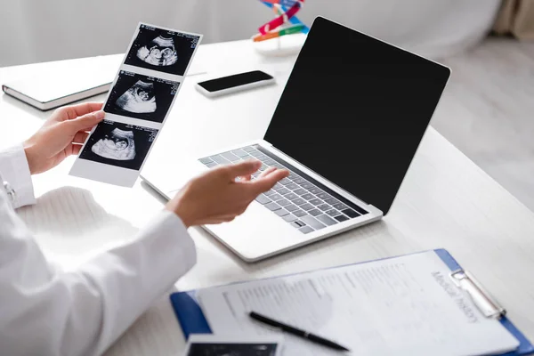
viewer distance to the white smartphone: 180cm
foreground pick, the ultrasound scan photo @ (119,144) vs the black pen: the black pen
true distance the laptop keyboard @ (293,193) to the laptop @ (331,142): 9cm
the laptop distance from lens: 149cm
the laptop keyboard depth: 146cm
